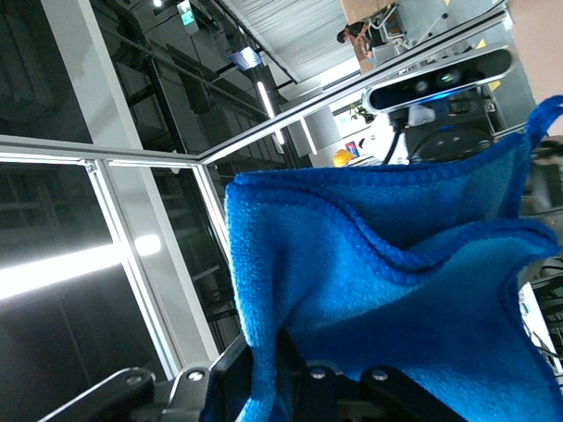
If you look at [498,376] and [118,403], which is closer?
[118,403]

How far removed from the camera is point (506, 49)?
235 millimetres

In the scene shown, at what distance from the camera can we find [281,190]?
0.407ft

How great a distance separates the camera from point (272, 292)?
0.132m

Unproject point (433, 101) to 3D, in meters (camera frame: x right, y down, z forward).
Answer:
(0.116, -0.084, 0.270)

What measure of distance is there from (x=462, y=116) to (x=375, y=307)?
0.196 m

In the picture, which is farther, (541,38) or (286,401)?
(541,38)

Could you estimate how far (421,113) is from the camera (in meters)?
0.272

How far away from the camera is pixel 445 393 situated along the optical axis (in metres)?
0.132

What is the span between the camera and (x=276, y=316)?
136mm

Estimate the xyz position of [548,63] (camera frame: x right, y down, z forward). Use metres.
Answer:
(0.747, -0.413, 0.980)

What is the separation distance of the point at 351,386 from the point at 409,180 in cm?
7.1

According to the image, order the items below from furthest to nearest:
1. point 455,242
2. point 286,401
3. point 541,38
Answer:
point 541,38 > point 455,242 > point 286,401

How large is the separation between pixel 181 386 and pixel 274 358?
0.117 feet

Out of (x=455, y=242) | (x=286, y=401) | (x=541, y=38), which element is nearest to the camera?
(x=286, y=401)

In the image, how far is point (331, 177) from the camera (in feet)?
0.418

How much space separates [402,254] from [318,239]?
0.100ft

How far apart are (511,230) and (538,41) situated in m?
1.184

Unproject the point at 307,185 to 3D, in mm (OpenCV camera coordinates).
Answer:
(9, -9, 126)

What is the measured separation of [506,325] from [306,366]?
0.268 ft

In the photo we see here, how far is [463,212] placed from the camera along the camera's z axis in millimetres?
134

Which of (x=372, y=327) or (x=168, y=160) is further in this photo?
(x=168, y=160)

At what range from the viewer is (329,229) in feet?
0.419
